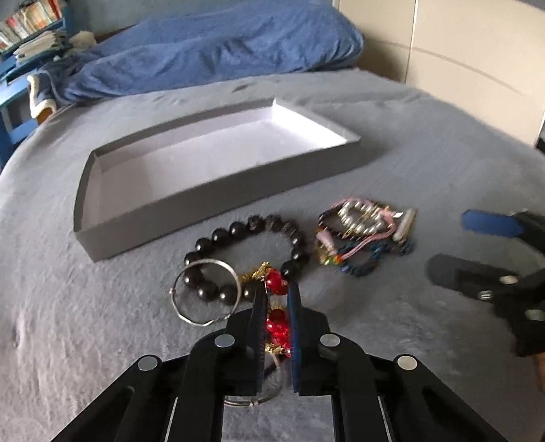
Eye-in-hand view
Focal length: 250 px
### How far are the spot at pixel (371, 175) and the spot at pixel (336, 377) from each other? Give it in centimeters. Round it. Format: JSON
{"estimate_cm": 25}

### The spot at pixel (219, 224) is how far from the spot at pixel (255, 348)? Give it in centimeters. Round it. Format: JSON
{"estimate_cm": 15}

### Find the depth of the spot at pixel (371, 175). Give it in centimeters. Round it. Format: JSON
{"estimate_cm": 27}

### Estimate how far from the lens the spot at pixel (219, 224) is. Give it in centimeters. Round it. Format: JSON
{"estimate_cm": 21}

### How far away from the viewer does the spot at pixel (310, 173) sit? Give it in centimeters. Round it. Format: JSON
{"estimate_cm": 24}

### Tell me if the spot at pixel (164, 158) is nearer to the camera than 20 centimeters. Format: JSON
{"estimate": false}

